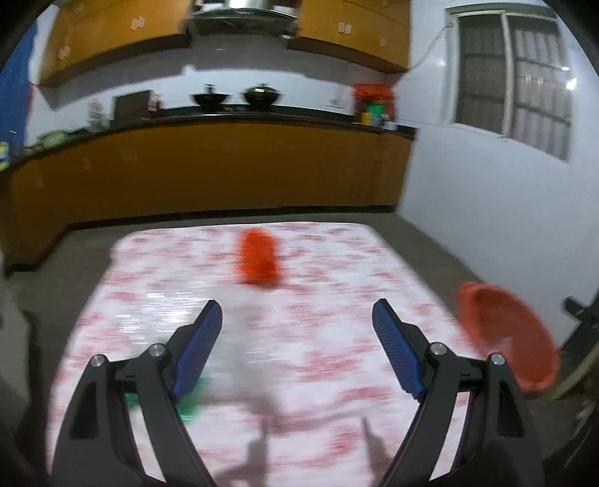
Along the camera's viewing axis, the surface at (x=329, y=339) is 26 centimetres out.
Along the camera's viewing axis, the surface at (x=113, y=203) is 131 centimetres out.
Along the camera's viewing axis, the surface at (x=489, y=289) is 36 centimetres out.
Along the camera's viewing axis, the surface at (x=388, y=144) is 173 centimetres out.
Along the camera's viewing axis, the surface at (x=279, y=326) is 27 centimetres out.
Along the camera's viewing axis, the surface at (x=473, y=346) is 24 centimetres out.
